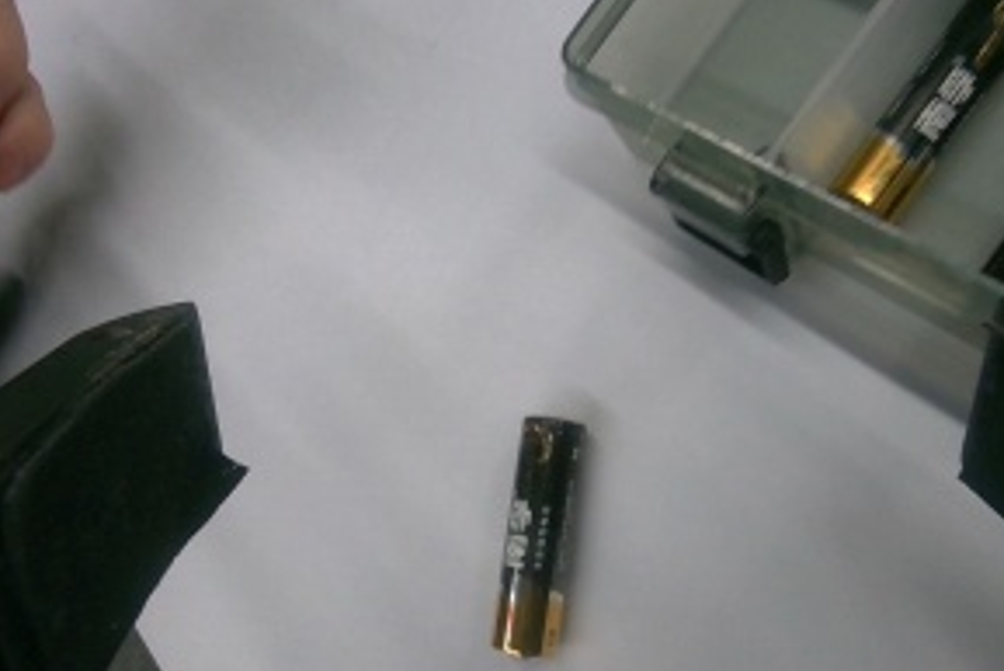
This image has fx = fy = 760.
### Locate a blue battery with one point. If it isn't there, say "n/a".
n/a

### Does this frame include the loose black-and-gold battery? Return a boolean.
True

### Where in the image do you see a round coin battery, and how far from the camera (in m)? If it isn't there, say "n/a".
n/a

